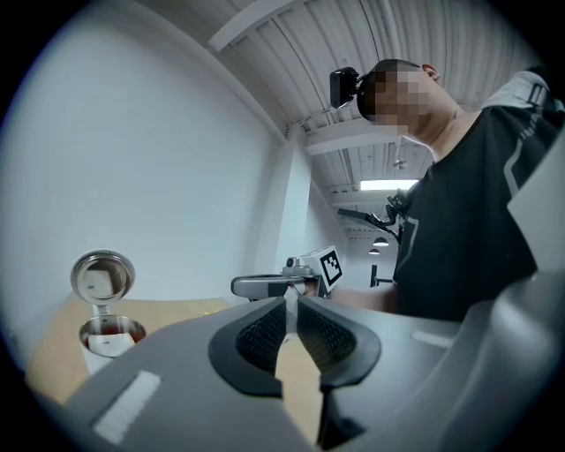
The range from the camera to the spot at pixel (x=349, y=272) is 4.69 m.
In this image, the depth of the spot at pixel (x=336, y=163) is roughly 2.29 m.
From the camera's viewpoint, the closer of the spot at pixel (x=368, y=254) and the spot at pixel (x=276, y=267) is the spot at pixel (x=276, y=267).
The nearer to the camera, of the spot at pixel (x=312, y=137) and the spot at pixel (x=177, y=256), is the spot at pixel (x=177, y=256).
The spot at pixel (x=368, y=254) and the spot at pixel (x=349, y=272) are 1.00 m apart.
The photo places the spot at pixel (x=395, y=134) at a depth of 1.07 m.
